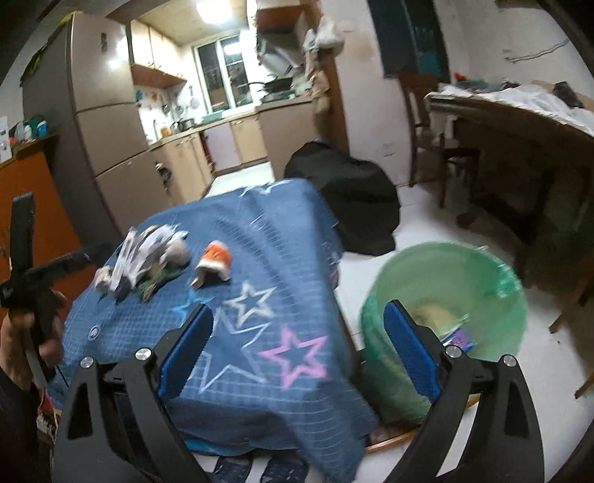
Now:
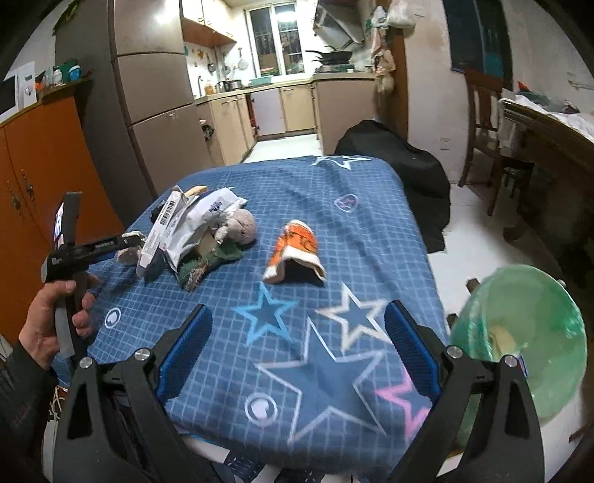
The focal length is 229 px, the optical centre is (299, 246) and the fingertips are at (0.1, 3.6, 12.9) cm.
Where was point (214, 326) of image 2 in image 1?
[159, 322]
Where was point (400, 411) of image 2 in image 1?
[277, 366]
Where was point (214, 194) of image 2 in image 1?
[158, 230]
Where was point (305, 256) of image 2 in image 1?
[212, 264]
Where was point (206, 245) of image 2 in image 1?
[155, 269]
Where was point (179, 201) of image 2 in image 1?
[134, 239]
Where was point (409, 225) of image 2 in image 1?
[306, 231]
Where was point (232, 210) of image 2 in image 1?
[171, 241]
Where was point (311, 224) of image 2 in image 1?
[230, 243]
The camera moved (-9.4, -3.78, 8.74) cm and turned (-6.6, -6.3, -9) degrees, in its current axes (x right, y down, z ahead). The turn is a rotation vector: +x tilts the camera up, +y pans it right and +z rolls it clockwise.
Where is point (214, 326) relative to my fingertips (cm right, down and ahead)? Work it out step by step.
In image 1: (159, 322)
Lens distortion: too large to triangulate
Depth ~ 22.2 cm
Right of the camera ~ -9.1 cm
Down from the camera ~ 8.5 cm
From the fingertips = (right, down, depth) - fingertips = (-9.1, 8.5, 22.2) - (0.1, 3.6, 12.9) = (-9.2, 4.9, 9.3) cm
Between the fingers? no
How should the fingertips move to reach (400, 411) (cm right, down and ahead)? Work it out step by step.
In image 1: (277, 366)
Lens distortion: too large to triangulate
Depth ~ 13.3 cm
Right of the camera ~ 8.0 cm
Down from the camera ~ 13.1 cm
From the fingertips = (right, down, depth) - fingertips = (8.0, 13.1, 13.3) - (0.1, 3.6, 12.9) = (7.9, 9.5, 0.4) cm
Between the fingers? no
